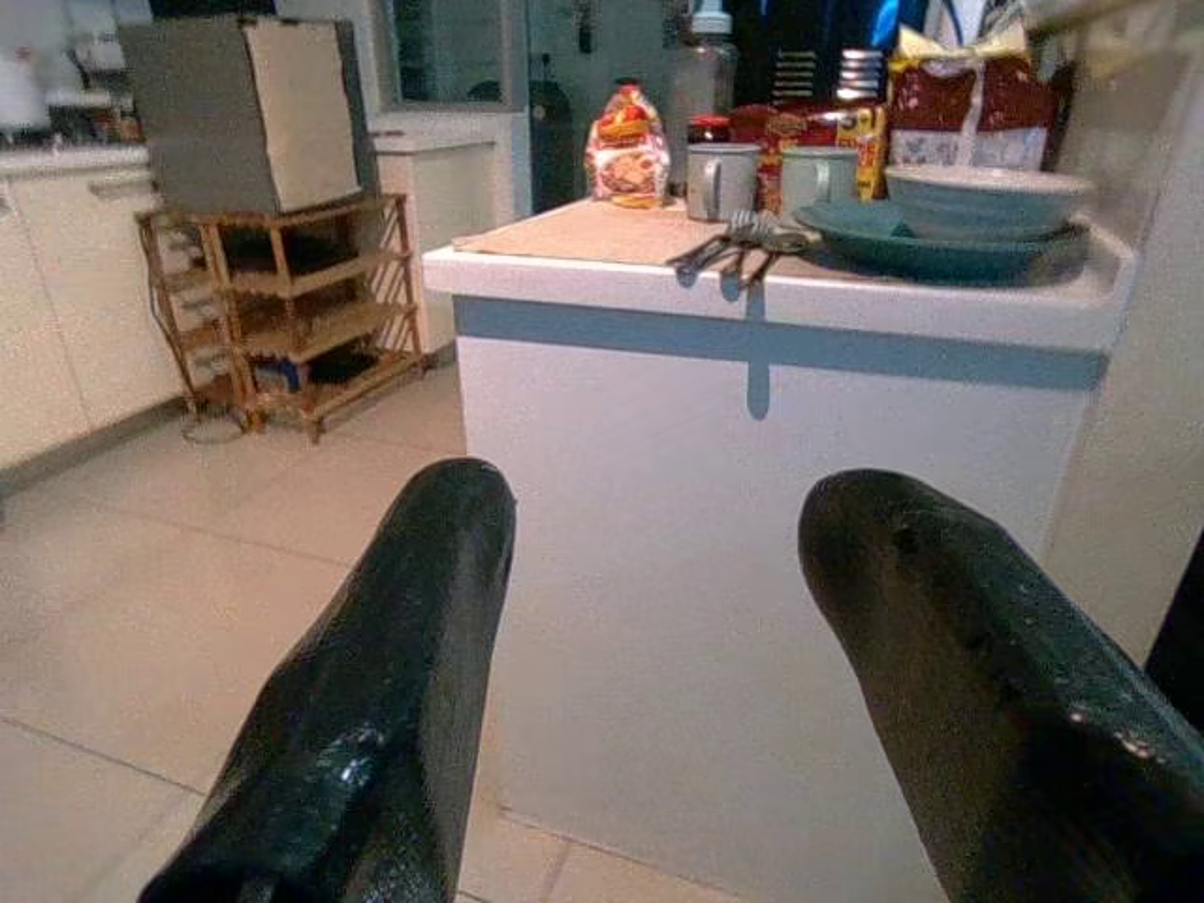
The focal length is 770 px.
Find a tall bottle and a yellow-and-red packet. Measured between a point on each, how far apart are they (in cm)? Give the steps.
Tall bottle: at (706, 66), depth ≈ 96.4 cm
Yellow-and-red packet: at (629, 151), depth ≈ 92.2 cm
Offset in the image plane ≈ 15.9 cm
Depth offset = 96.4 - 92.2 = 4.2 cm
Total distance = sqrt(offset in the image plane^2 + depth offset^2) = sqrt(15.9^2 + 4.2^2) = 16.4 cm
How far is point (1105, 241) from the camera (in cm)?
54.1
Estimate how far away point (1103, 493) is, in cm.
55.0
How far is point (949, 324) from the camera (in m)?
0.537
